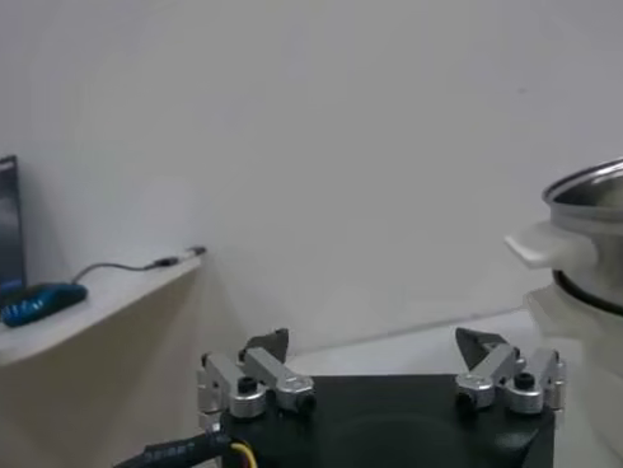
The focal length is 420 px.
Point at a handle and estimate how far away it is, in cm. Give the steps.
Pixel: (548, 247)
Edges: (506, 244), (594, 247)
Size in pixels = √((594 − 506)² + (247 − 244)²) = 88 px
True size ≈ 6.8 cm
Distance = focal length × true size / size in pixels = 420 × 6.8 / 88 = 32.5 cm
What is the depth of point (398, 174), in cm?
63.7
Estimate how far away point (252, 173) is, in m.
0.668
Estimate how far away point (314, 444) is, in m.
0.131
